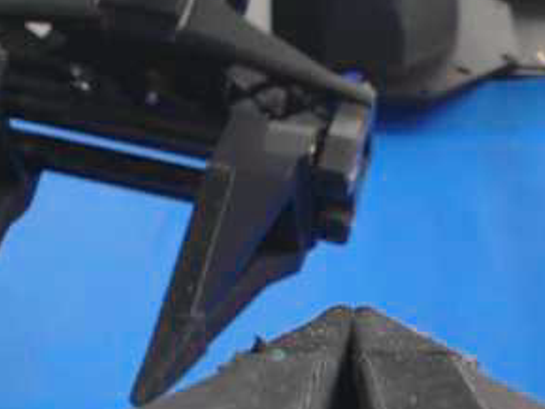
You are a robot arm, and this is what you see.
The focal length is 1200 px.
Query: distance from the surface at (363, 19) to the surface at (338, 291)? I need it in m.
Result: 0.203 m
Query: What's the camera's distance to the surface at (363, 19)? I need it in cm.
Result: 72.2 cm
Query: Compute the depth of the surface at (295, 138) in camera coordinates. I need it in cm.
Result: 32.6 cm
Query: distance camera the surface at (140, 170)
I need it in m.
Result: 0.361 m
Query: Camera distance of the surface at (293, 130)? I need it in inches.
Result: 12.9 in
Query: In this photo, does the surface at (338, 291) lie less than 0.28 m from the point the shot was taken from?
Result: No
